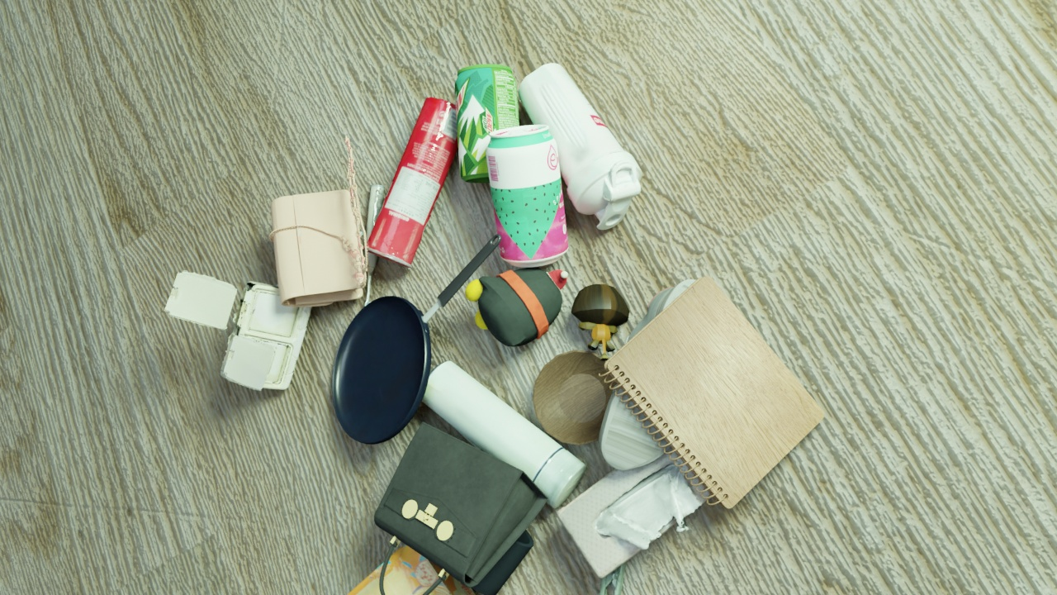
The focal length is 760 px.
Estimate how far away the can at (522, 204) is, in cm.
94.9
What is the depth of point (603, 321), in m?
0.91
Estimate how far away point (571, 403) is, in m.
0.93
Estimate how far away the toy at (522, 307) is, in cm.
96.5
